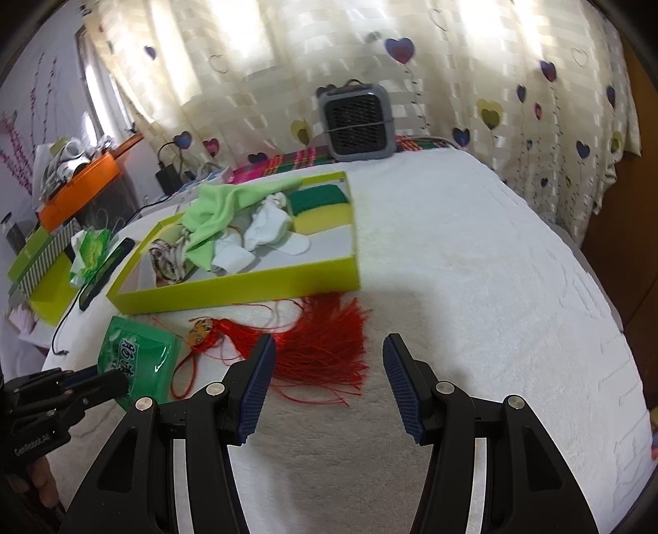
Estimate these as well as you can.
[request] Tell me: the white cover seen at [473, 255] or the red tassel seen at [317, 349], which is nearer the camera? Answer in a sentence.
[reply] I'd say the red tassel.
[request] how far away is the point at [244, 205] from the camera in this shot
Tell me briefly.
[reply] Roughly 23.8 cm from the viewpoint.
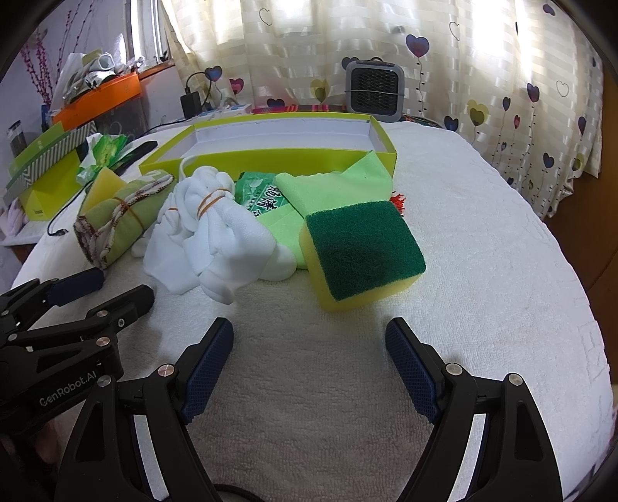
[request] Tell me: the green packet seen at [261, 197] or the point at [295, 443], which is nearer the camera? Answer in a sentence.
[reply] I'd say the point at [295, 443].
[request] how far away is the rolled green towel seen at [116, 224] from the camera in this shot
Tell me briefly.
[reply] Roughly 14.4 cm from the viewpoint.
